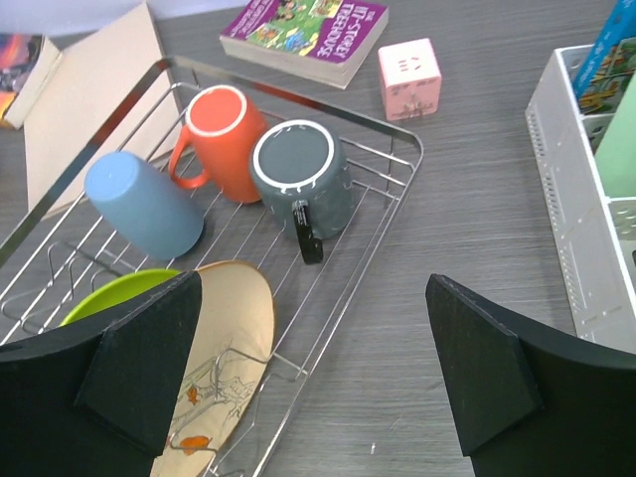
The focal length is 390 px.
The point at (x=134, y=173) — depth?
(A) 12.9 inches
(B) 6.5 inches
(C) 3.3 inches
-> A
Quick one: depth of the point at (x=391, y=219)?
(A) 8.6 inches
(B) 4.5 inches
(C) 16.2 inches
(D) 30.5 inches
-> C
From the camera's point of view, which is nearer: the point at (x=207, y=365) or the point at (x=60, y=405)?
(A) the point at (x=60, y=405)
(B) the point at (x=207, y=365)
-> A
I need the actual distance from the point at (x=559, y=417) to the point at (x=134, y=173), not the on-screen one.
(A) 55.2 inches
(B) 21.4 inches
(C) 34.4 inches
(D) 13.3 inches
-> D
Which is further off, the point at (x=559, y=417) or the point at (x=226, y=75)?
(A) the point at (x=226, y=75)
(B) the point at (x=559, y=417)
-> A
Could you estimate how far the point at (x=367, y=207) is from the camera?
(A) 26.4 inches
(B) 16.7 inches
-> B
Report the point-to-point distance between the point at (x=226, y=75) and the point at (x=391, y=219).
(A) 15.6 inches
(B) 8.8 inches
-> B
